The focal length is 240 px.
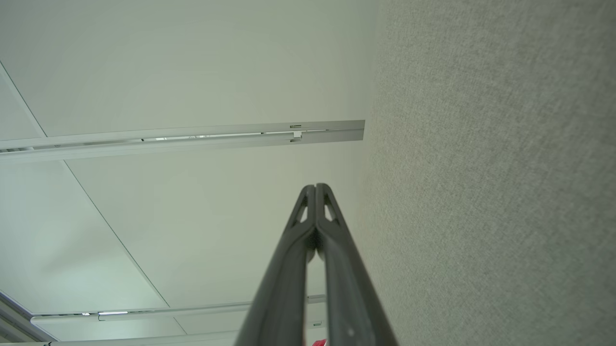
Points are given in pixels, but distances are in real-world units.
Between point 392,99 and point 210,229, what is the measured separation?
0.85 meters

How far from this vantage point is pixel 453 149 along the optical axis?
18.1 cm

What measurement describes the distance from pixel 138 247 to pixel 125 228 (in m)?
0.12

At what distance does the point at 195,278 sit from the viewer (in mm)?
1074

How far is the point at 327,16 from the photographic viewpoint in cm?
58.0

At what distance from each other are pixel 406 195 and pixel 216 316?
1.29m

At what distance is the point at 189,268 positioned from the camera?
103.2 cm

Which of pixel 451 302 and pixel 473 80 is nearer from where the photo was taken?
pixel 473 80

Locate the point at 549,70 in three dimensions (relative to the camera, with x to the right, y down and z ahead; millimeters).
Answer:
(118, -50, 111)

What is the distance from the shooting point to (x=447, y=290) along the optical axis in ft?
0.64

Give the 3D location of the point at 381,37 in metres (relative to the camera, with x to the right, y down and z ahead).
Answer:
(0.100, -0.185, 0.321)

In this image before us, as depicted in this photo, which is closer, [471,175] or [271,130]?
[471,175]

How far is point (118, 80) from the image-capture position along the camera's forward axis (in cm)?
62.4

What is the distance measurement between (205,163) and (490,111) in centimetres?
76.5

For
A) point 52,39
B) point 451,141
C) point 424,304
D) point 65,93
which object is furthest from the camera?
point 65,93

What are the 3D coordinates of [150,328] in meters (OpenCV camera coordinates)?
(-0.803, 0.800, 1.179)

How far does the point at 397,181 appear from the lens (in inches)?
10.78

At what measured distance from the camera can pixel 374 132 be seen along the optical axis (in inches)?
13.90

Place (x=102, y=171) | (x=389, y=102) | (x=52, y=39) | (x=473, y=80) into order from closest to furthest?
(x=473, y=80) → (x=389, y=102) → (x=52, y=39) → (x=102, y=171)

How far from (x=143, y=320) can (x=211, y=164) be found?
37.31 inches

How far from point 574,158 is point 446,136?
0.286ft

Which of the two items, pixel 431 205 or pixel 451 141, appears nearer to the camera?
pixel 451 141

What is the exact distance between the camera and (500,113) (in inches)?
5.47
